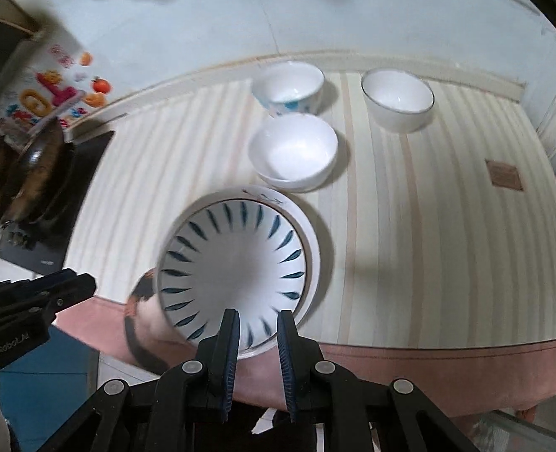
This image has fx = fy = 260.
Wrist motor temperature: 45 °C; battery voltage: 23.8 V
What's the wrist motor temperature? 45 °C
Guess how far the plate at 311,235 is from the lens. Around 10.8 inches.
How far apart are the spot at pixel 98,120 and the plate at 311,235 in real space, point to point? Around 27.1 inches.
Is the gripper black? Yes, it's black.
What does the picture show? A black gripper is over a table with a stack of dishes, the top one patterned with dark leaf-like marks, and three white cups or bowls.
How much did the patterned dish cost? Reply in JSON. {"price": null, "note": "can't tell from the photo"}
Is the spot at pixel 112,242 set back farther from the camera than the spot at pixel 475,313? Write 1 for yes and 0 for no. 1
